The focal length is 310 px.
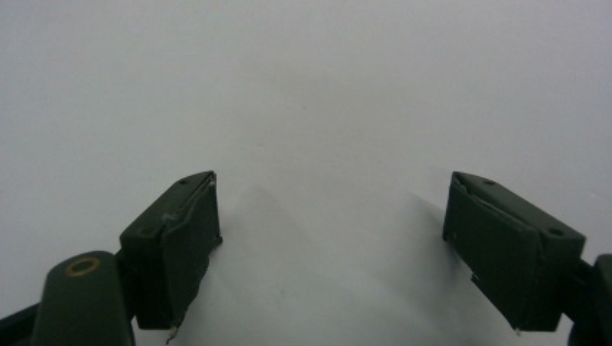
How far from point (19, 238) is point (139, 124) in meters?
0.057

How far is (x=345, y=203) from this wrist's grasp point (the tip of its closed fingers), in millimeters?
7

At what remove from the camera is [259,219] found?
0.112m

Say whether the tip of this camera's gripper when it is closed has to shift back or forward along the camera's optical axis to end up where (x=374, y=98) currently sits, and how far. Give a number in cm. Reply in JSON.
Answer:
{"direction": "forward", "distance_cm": 2.5}

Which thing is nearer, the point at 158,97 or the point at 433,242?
the point at 433,242

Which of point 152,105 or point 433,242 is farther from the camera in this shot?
point 152,105

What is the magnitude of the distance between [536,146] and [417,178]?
5.4 cm

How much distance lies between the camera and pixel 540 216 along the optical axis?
67 millimetres

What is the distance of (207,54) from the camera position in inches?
5.84

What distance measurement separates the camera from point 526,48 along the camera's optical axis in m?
0.154

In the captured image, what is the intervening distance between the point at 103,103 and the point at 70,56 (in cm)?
3.7

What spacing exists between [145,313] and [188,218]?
0.021 m

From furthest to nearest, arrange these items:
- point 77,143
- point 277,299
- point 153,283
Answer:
point 77,143
point 277,299
point 153,283

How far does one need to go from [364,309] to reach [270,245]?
3.7cm

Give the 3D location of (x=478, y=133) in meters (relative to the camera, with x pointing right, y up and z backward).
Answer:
(0.072, 0.017, -0.130)

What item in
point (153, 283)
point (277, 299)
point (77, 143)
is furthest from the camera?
point (77, 143)

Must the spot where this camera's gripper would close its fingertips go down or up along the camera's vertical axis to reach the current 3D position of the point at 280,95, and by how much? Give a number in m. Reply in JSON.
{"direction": "up", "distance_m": 0.042}

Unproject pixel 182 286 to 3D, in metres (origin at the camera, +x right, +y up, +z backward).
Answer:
(-0.027, -0.024, -0.068)

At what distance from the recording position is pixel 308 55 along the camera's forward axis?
14.8cm

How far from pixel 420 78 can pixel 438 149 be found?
0.123ft

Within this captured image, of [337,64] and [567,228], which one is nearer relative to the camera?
[567,228]

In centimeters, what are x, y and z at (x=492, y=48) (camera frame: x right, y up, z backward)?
(9.3, 6.2, -15.3)

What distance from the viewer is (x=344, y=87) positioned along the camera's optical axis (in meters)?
0.139

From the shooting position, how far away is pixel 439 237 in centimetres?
11.0

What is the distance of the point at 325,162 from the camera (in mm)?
122

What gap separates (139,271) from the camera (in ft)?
0.201

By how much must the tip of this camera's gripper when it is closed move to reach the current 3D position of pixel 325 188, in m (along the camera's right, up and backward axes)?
(-0.001, 0.003, -0.005)
